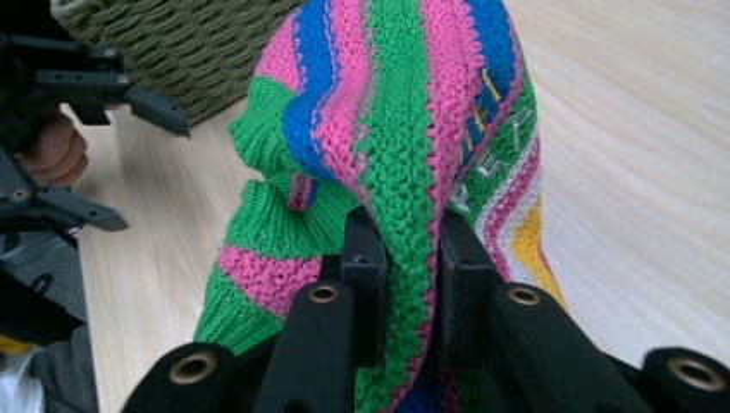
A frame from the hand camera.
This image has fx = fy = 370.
- Less than 49 mm from the camera: is that where the surface at x=355, y=212 is? Return a boolean.
- False
- Checking: how far is the surface at x=729, y=202 from my camera right now?
- ~202 mm
- the depth at the surface at x=710, y=370?
- ~54 mm
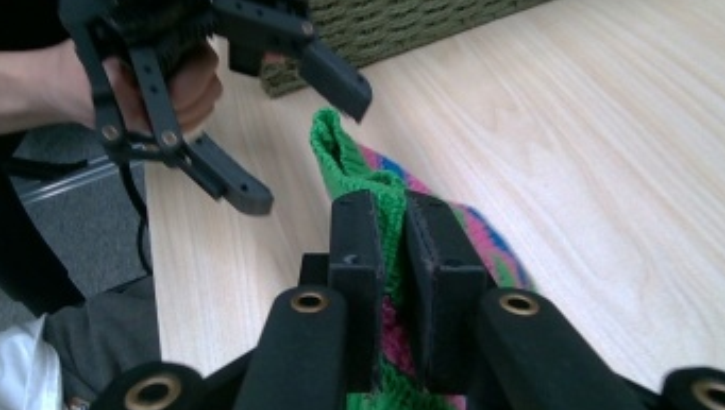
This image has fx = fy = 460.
- Less than 200 mm from the camera: is that where the surface at x=428, y=402 is? Return a boolean.
- True
- Checking: how far is the surface at x=536, y=56 from my camera right now?
- ~341 mm
- the depth at the surface at x=198, y=145?
- ~184 mm
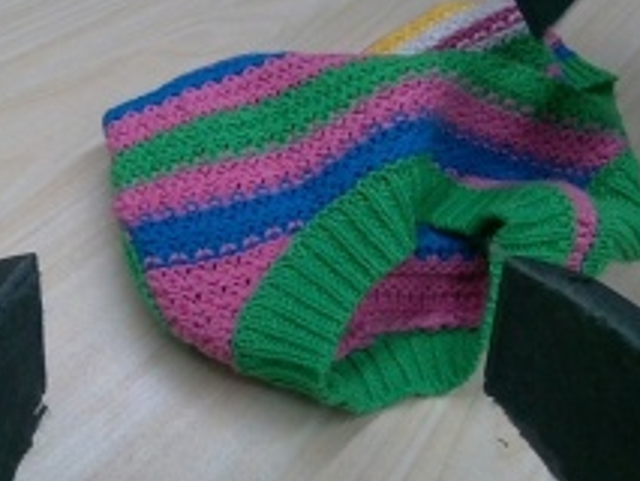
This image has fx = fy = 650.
- Less than 230 mm from the camera: is that where the surface at x=419, y=214 is? Return a boolean.
- True
- Checking: how far is the surface at x=320, y=193 from my camera right now?
- ~171 mm
- the depth at the surface at x=341, y=19?
- ~304 mm
